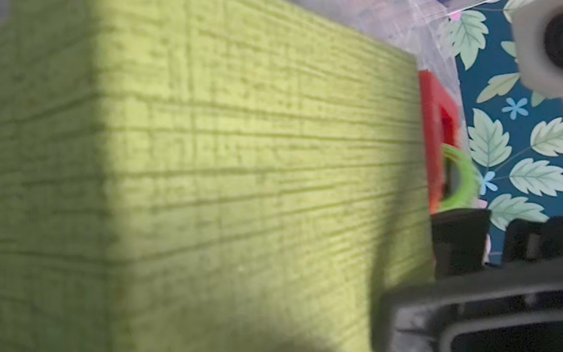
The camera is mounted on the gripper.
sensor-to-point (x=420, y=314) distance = 12.3 cm.
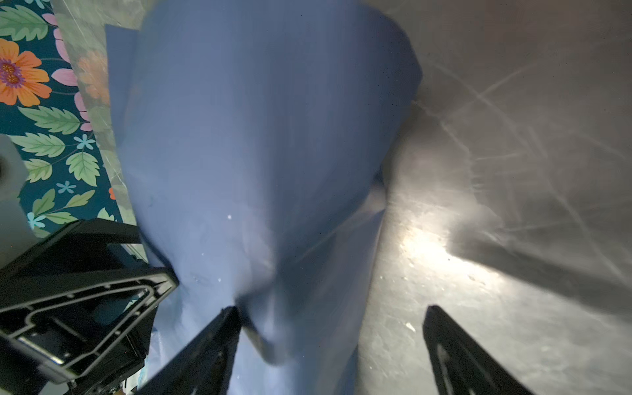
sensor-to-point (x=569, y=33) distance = 7.1 cm.
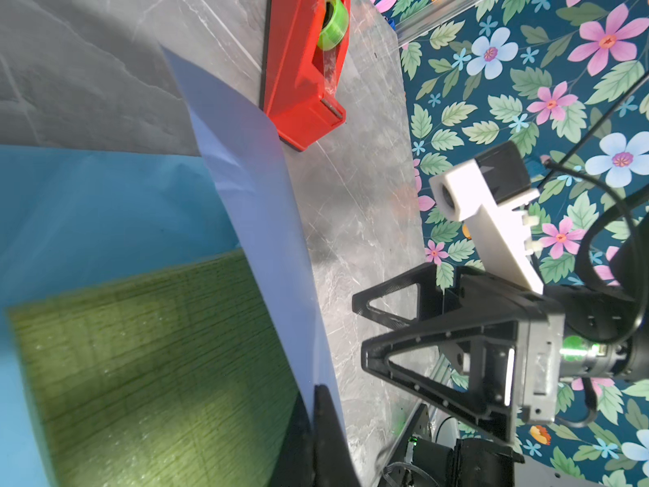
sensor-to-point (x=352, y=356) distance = 35.2 cm.
